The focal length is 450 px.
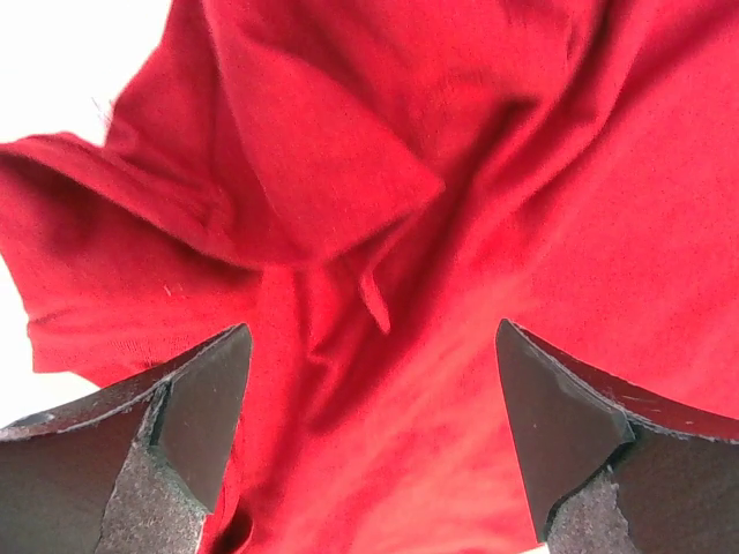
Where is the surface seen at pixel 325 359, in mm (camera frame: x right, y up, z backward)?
(-25, -39, -221)

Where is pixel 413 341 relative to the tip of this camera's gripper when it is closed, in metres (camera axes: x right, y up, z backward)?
(0.019, -0.010, -0.057)

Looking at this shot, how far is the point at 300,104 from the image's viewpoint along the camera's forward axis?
0.16 m

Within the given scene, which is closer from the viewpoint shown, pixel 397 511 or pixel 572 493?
pixel 572 493

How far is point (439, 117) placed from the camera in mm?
186

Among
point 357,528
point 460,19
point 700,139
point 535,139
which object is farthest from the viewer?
point 357,528

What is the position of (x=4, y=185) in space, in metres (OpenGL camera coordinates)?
(-0.111, 0.028, -0.133)

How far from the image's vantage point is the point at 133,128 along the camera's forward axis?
0.17 m

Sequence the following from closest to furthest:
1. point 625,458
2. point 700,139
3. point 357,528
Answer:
point 625,458 → point 700,139 → point 357,528

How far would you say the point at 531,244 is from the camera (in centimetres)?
21.3

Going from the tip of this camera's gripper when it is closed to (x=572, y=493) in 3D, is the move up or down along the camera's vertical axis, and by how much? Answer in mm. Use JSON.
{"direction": "down", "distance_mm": 26}

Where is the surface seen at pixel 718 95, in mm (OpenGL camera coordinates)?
(160, 86, -209)

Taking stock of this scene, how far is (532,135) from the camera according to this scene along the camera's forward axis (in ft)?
0.62

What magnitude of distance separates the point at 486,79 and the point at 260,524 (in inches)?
10.50

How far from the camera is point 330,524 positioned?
29.3 centimetres

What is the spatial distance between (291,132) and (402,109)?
0.157 ft

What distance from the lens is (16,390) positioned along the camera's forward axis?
206 mm

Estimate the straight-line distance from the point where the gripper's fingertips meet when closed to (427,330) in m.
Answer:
0.06

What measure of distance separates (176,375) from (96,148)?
0.342ft

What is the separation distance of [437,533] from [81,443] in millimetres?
314

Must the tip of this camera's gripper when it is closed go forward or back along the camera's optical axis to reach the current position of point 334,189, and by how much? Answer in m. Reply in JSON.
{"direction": "forward", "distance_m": 0.027}

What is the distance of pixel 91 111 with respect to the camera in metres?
0.16

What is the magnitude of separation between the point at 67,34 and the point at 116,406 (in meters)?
0.14

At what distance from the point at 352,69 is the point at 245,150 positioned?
5.1cm

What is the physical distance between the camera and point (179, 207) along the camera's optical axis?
168mm

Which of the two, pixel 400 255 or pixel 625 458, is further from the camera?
pixel 400 255

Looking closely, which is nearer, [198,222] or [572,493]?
[572,493]
